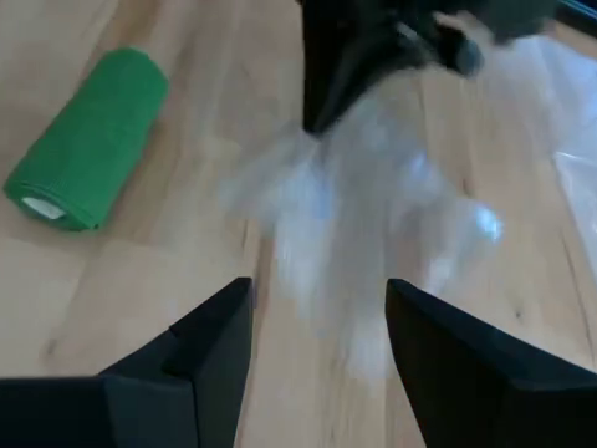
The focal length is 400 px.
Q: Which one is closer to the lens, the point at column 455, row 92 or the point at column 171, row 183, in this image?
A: The point at column 171, row 183.
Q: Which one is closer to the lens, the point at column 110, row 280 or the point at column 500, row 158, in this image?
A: The point at column 110, row 280.
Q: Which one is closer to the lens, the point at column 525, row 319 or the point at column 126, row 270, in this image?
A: The point at column 126, row 270.
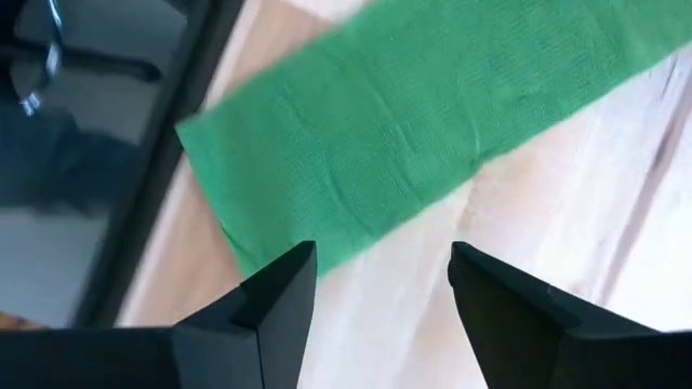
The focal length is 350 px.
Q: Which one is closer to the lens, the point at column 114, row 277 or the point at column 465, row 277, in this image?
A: The point at column 465, row 277.
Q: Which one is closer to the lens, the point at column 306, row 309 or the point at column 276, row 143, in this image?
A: The point at column 306, row 309.
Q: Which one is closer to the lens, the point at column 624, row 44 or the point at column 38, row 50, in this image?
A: The point at column 38, row 50.
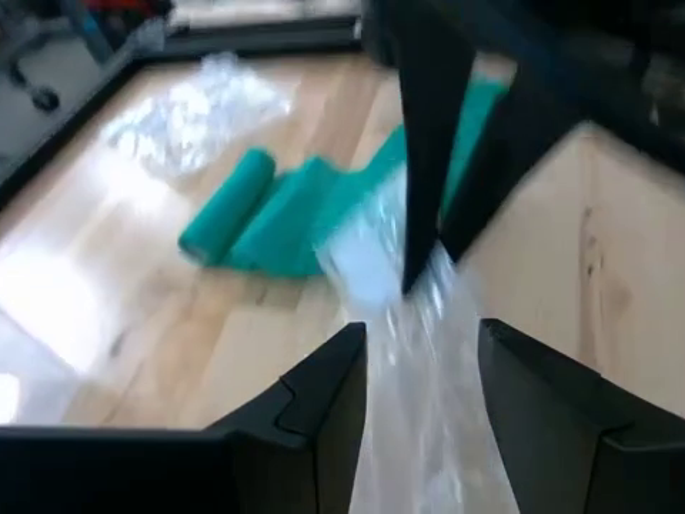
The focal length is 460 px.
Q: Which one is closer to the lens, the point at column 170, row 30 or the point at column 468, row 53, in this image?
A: The point at column 468, row 53.
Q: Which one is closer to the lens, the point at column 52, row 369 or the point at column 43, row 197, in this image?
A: The point at column 52, row 369.
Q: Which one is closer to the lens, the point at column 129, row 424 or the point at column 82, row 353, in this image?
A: The point at column 129, row 424.
